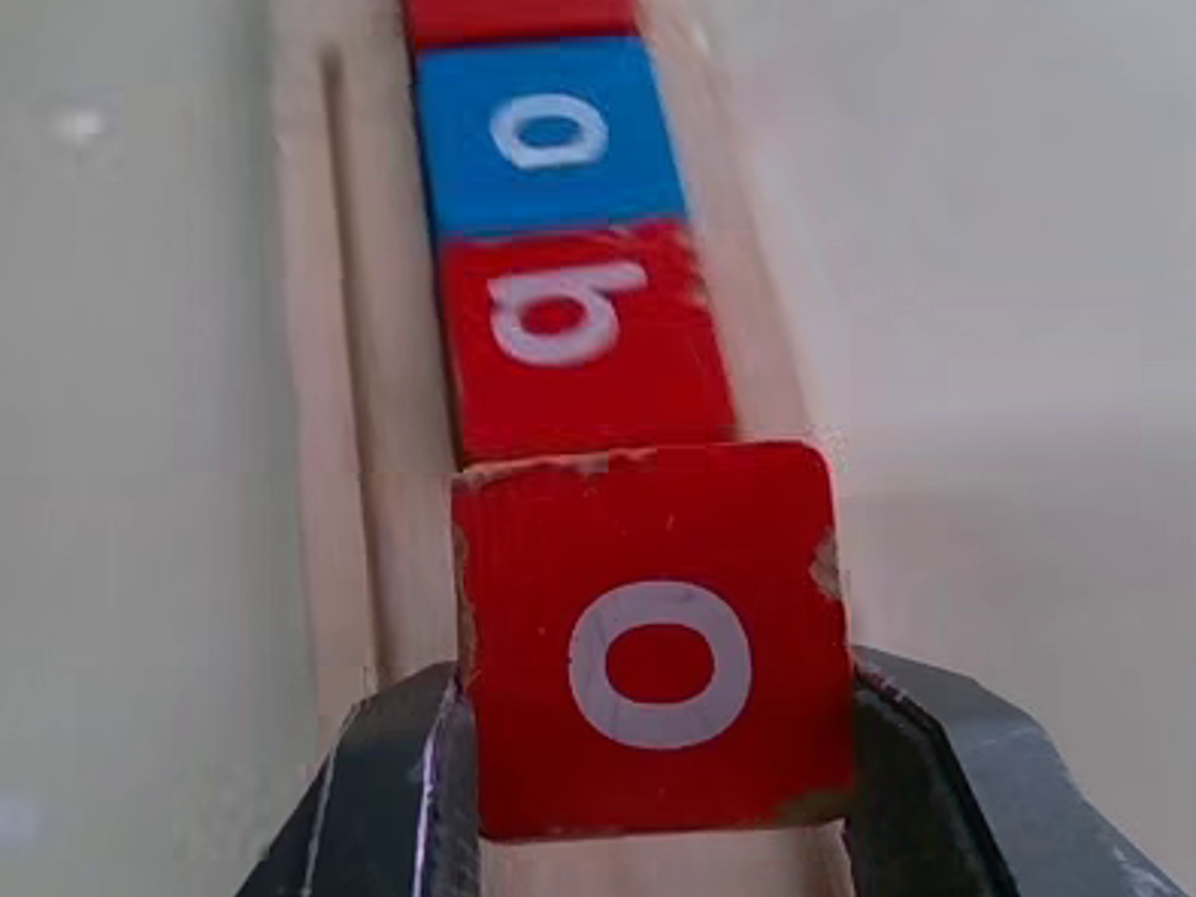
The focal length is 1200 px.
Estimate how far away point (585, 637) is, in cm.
9.7
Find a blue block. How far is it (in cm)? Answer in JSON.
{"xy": [543, 134], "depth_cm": 15.5}
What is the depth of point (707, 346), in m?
0.143
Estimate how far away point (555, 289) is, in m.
0.146
